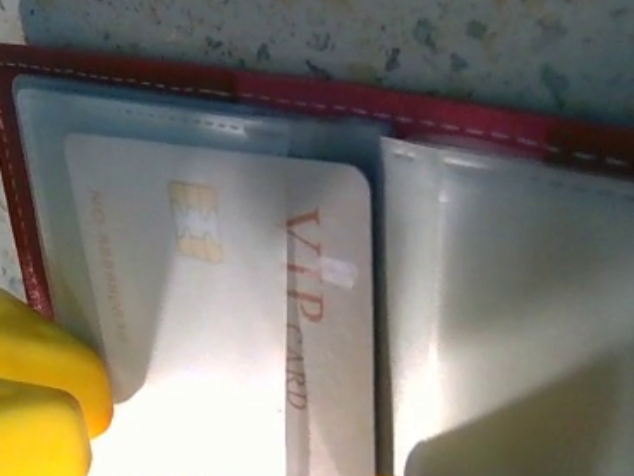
true distance the pale card @ 225,341 to the spot at 64,148 = 1.7 inches
the spot at 291,320 distance from lens = 3.7 inches
the pale card @ 225,341 depth (from camera) = 4.0 inches
